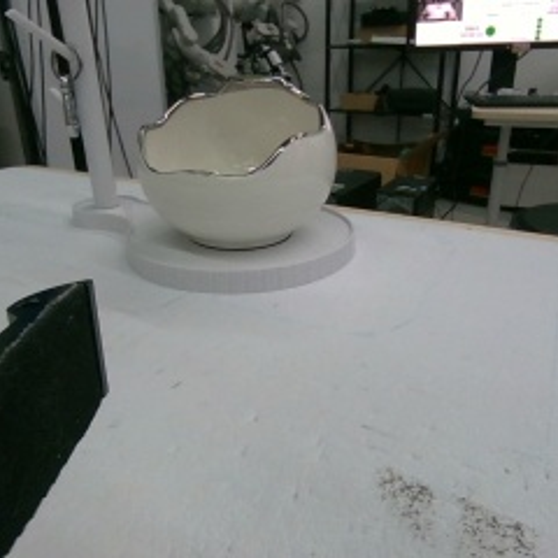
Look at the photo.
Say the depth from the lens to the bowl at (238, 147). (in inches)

15 in

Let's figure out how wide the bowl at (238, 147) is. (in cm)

12 cm

